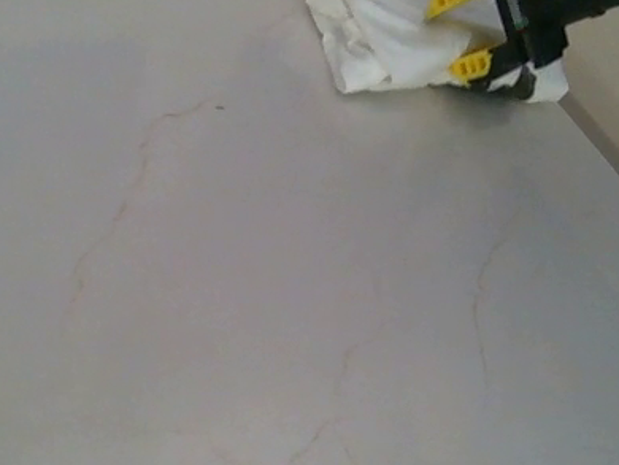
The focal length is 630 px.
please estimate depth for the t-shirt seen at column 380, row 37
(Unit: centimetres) 56.9 centimetres.
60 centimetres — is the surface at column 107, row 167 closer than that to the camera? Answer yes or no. Yes.
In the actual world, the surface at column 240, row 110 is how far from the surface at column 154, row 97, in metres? 0.065 metres.
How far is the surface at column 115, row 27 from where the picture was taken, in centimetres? 47.7 centimetres.
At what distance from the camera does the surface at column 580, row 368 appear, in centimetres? 45.7 centimetres.
